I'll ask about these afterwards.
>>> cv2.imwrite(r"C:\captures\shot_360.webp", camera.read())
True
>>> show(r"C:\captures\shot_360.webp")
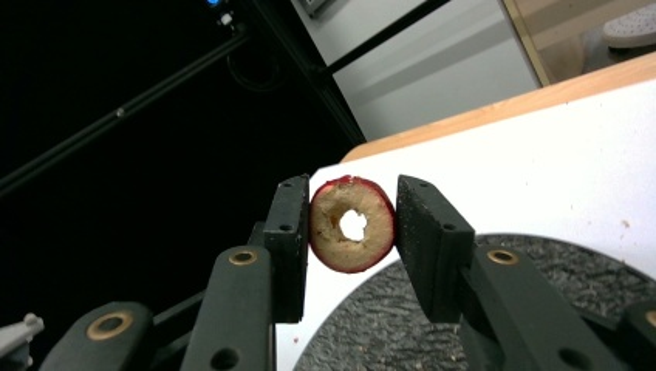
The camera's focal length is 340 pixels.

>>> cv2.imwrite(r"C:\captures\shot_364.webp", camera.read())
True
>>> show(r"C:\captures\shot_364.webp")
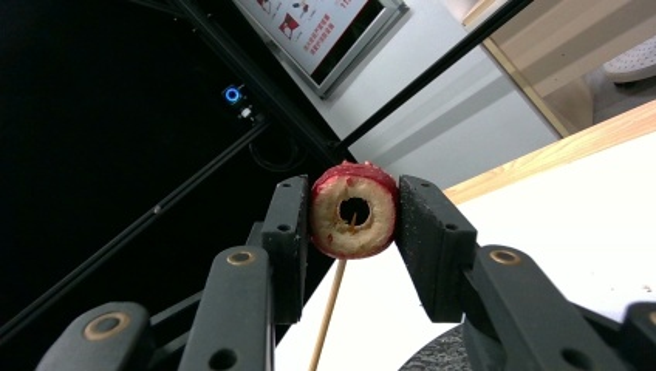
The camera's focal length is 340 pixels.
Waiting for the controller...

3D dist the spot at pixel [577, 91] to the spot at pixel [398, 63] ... 850mm
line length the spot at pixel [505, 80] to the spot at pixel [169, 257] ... 1402mm
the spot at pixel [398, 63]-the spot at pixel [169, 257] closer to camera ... the spot at pixel [169, 257]
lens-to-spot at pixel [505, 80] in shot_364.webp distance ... 1300mm
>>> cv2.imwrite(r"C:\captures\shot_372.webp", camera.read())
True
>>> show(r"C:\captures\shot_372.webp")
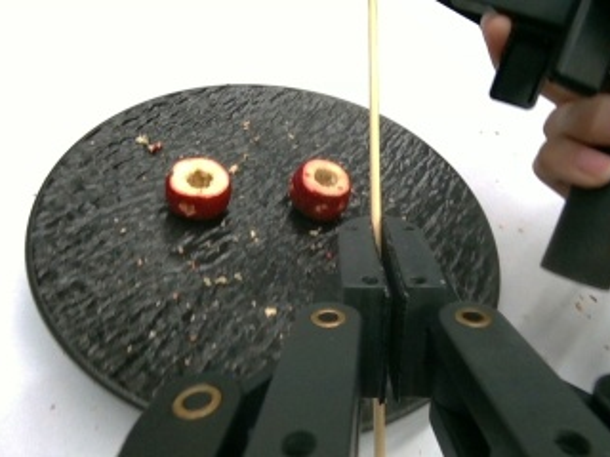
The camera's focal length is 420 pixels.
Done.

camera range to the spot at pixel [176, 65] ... 305mm
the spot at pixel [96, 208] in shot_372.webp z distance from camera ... 186mm
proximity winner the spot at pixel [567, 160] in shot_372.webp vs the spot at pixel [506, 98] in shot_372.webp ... the spot at pixel [567, 160] in shot_372.webp
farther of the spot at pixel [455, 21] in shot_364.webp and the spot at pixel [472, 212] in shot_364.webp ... the spot at pixel [455, 21] in shot_364.webp
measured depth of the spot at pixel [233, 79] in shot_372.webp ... 306mm
